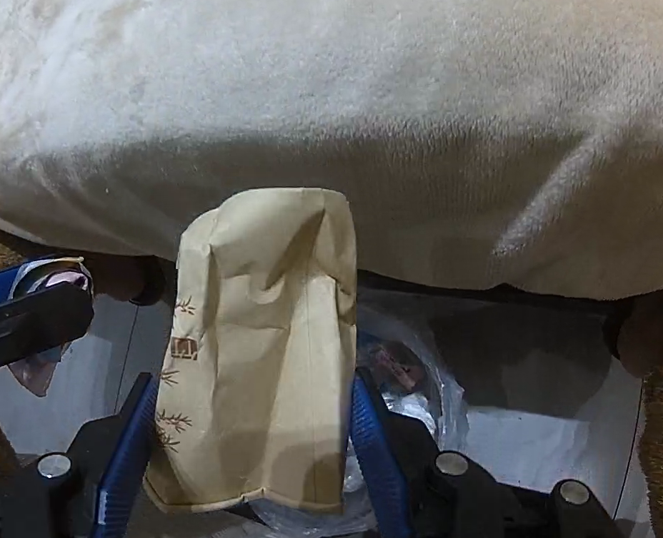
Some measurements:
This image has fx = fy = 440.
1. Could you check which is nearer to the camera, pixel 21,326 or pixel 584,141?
Pixel 21,326
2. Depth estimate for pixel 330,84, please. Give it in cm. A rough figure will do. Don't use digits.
Fourteen centimetres
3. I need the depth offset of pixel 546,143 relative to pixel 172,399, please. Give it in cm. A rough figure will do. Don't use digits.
Four centimetres
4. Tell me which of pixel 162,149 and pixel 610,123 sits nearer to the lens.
Pixel 610,123
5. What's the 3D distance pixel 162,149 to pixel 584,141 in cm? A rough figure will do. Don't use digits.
Seventeen centimetres
